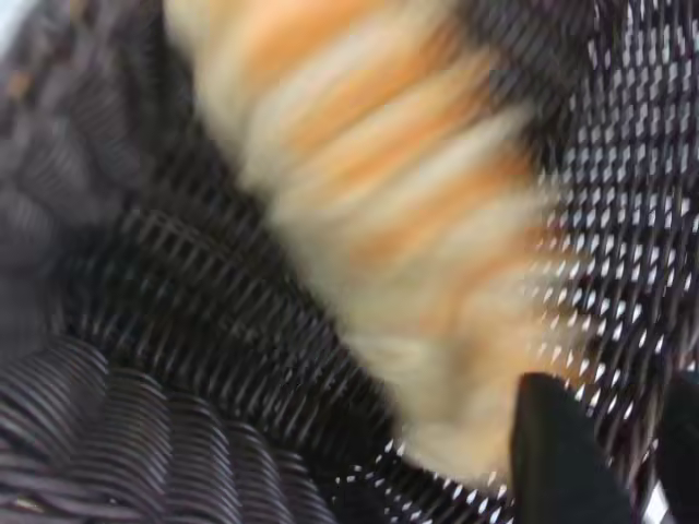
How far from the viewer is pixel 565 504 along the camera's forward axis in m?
0.086

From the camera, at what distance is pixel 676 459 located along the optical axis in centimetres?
10.5

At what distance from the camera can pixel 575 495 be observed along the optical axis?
0.289 ft

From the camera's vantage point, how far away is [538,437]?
10.5 cm

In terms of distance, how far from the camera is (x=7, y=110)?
8.81 inches

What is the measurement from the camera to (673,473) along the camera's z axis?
106mm

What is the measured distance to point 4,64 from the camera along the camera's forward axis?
0.731 ft

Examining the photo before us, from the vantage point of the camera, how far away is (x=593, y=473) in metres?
0.093

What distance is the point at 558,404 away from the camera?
11.3 centimetres
